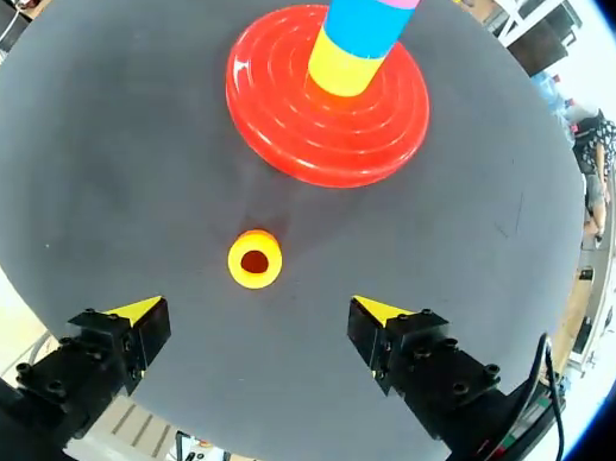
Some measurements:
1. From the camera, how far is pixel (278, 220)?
about 17.6 centimetres
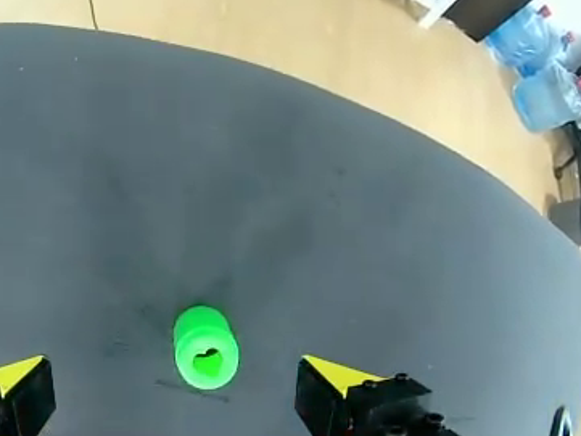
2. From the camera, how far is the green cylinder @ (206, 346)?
about 11.1 centimetres
